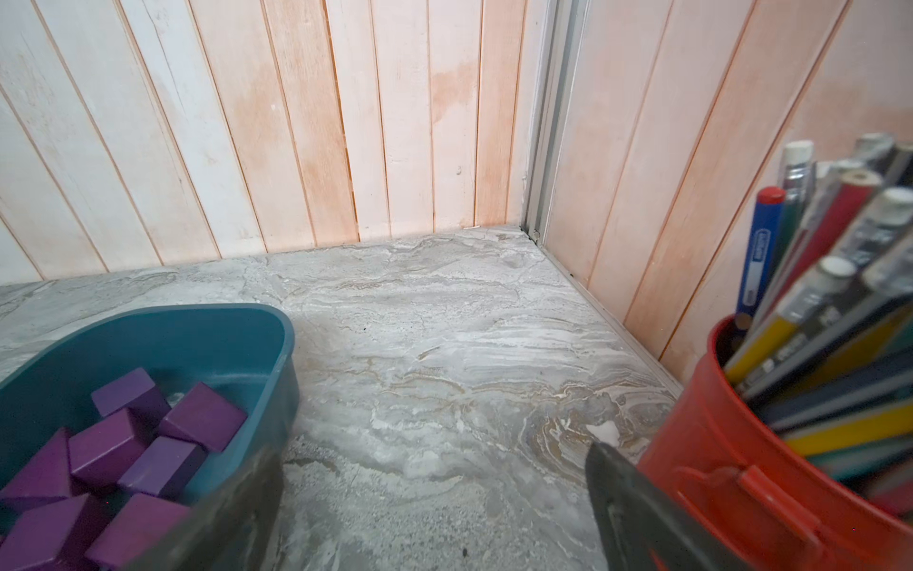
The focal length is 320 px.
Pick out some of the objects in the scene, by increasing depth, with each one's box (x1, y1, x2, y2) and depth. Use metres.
- pencil: [771, 140, 814, 270], 0.112 m
- blue marker: [735, 187, 786, 333], 0.126 m
- purple block: [86, 494, 190, 570], 0.179 m
- purple block: [69, 409, 151, 490], 0.197 m
- purple block: [118, 436, 206, 499], 0.202 m
- purple block: [158, 383, 247, 452], 0.226 m
- purple block: [91, 368, 170, 427], 0.230 m
- teal plastic bin: [0, 304, 299, 506], 0.262 m

